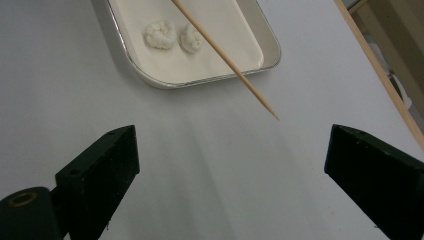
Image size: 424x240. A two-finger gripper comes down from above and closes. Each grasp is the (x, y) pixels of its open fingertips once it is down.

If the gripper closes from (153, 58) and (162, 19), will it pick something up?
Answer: Yes

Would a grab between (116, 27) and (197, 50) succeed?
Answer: No

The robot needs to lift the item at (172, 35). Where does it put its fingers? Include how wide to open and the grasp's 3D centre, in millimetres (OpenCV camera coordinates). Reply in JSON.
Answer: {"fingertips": [[159, 69], [161, 11]], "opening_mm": 57, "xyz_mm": [-41, -64, 172]}

